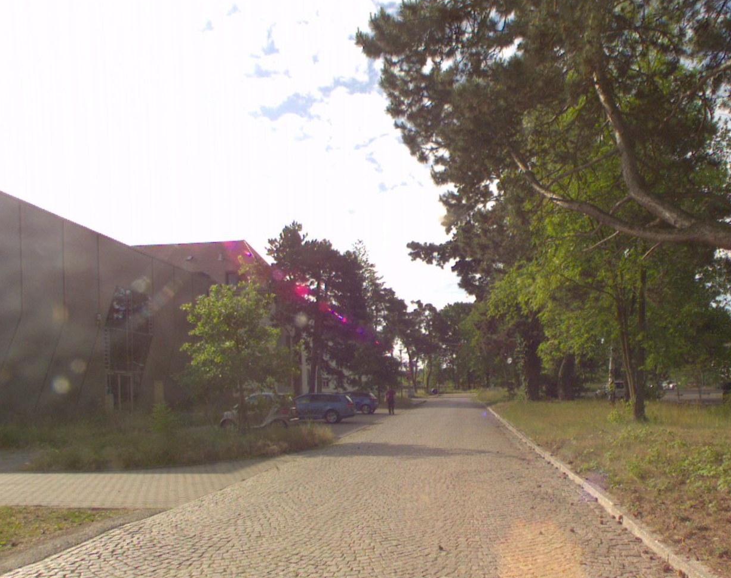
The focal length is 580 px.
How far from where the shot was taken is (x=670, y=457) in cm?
857

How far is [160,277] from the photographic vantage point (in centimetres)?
3961

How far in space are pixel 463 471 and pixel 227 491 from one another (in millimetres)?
3981

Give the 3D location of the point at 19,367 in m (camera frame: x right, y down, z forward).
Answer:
(-14.84, 3.56, 26.90)

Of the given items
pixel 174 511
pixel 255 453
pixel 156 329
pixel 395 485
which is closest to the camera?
pixel 174 511

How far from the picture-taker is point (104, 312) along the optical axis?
109 ft

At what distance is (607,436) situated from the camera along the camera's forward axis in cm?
1214

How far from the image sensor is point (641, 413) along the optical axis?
15.4m

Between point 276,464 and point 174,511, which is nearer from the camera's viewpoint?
point 174,511

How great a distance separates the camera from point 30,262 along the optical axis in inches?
1118

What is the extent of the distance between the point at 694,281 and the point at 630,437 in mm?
9476

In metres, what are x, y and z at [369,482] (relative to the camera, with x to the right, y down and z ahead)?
(0.10, 3.11, 9.10)

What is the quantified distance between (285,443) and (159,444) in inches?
125

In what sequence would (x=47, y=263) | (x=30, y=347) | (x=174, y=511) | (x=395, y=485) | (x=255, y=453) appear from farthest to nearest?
(x=47, y=263) > (x=30, y=347) > (x=255, y=453) > (x=395, y=485) > (x=174, y=511)

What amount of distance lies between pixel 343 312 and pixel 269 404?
126 ft

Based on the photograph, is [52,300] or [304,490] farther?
[52,300]

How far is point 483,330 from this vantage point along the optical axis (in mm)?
36035

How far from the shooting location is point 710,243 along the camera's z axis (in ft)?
29.4

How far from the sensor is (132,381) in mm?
35297

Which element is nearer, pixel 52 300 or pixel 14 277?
pixel 14 277

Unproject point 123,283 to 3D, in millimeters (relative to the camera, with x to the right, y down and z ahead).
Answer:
(-13517, -77, 35261)

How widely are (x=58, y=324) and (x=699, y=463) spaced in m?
29.3

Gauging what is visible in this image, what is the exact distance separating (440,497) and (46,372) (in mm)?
26059
